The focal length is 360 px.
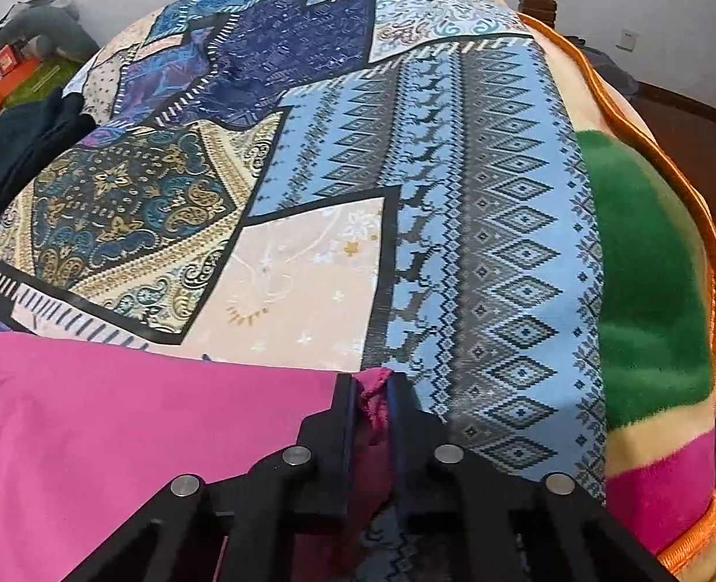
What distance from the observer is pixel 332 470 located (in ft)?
0.250

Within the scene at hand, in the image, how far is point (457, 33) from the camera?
203 millimetres

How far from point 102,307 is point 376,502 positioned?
18.2 centimetres

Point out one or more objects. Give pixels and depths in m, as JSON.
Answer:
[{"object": "patchwork bed cover", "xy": [320, 158], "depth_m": 0.202}]

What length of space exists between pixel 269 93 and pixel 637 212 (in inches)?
11.43

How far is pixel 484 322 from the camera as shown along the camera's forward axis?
0.386ft

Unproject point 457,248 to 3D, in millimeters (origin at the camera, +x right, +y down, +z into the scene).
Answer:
(38, -17, 135)

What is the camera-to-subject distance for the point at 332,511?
0.065 metres

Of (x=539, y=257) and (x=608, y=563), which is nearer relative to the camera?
(x=608, y=563)

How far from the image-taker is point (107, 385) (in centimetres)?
12.6

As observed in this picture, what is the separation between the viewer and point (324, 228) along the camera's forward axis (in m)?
0.168

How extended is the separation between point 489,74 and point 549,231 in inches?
4.67

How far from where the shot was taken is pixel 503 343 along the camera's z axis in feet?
0.366

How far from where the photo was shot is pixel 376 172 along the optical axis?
0.175 metres

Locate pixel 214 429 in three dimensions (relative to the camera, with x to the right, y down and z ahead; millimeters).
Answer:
(-49, 46, 108)

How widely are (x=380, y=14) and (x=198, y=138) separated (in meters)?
0.195

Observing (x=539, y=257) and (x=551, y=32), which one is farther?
(x=551, y=32)

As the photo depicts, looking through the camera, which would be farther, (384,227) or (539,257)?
(384,227)
